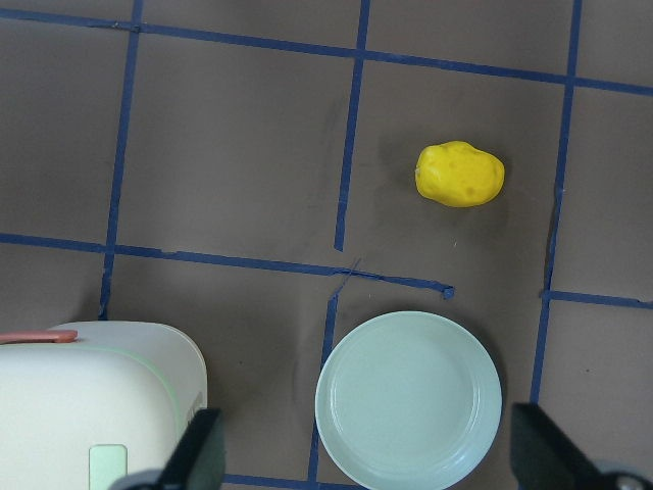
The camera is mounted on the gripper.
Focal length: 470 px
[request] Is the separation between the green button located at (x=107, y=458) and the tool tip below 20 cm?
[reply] no
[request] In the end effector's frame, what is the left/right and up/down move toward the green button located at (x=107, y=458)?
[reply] 16.7 cm to the left / 10.6 cm down
